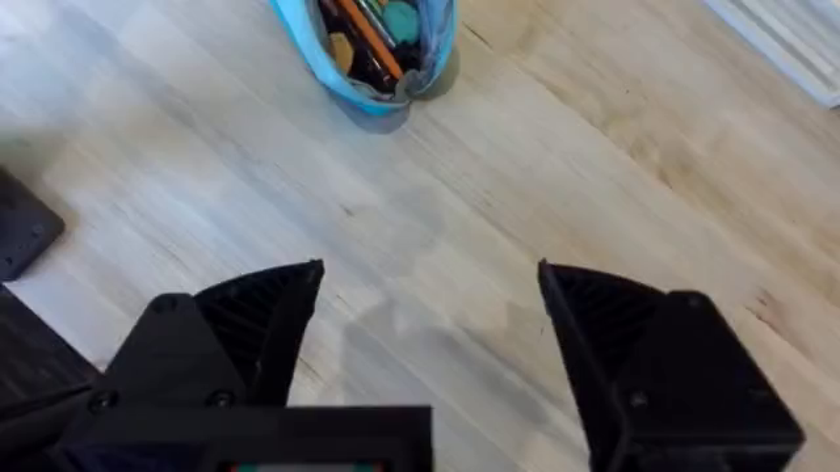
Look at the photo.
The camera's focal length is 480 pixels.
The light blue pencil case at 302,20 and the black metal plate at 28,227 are two hundred ninety-four millimetres apart.
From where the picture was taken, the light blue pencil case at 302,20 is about three hundred ninety-six millimetres away.
